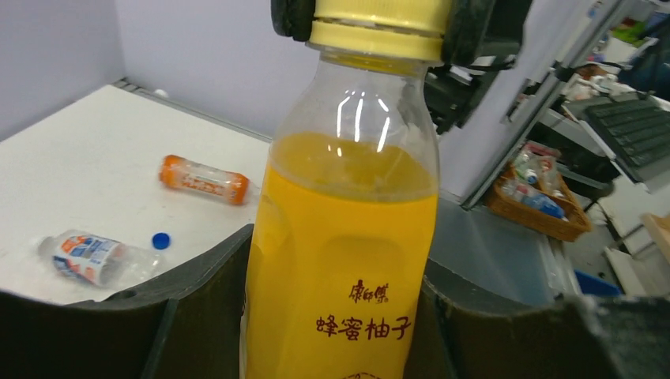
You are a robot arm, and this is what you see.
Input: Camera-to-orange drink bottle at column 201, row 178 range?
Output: Approx. 69.5 centimeters
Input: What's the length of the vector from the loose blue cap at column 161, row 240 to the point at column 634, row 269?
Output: Approx. 269.8 centimeters
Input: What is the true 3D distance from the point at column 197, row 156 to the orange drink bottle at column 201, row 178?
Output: Approx. 13.7 centimeters
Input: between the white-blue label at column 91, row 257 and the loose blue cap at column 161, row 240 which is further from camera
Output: The loose blue cap
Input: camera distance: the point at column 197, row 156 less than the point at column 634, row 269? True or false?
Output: True
